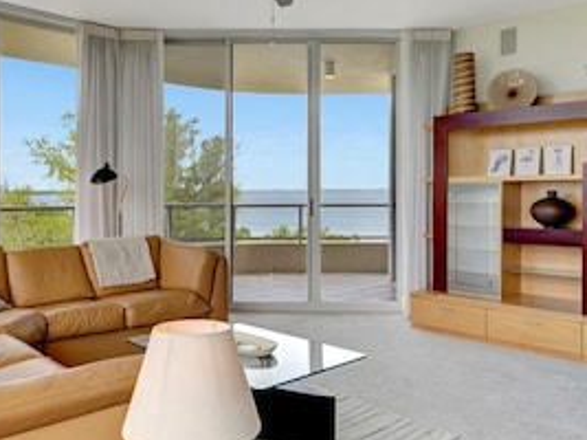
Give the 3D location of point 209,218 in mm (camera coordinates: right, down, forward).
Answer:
(-824, -30, 5791)

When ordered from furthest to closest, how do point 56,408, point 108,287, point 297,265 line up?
point 297,265
point 108,287
point 56,408

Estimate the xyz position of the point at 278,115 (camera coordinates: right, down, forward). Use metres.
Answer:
(-0.16, -1.03, 5.76)

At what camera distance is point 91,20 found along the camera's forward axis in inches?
204

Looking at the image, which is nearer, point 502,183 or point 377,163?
point 502,183

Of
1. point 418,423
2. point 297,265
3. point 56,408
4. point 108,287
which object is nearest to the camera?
point 56,408

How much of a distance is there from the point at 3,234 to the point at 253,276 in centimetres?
239

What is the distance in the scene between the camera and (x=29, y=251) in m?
4.04

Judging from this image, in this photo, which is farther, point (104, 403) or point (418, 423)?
point (418, 423)

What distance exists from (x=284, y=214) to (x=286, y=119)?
94 cm

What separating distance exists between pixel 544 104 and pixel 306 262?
250 centimetres

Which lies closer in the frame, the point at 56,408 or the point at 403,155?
the point at 56,408

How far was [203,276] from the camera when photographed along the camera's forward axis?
14.5 feet

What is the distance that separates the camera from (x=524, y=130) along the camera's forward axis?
5.00 m

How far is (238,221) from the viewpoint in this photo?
19.2 feet

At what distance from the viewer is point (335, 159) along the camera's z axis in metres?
5.76

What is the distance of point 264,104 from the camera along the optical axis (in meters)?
5.75

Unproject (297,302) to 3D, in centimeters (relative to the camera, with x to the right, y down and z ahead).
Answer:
(3, 77, 581)

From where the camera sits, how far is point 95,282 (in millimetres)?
4216

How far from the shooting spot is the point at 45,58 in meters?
5.25

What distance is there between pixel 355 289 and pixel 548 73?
9.35ft

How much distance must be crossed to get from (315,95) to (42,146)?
100 inches

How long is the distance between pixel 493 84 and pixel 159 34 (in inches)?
120
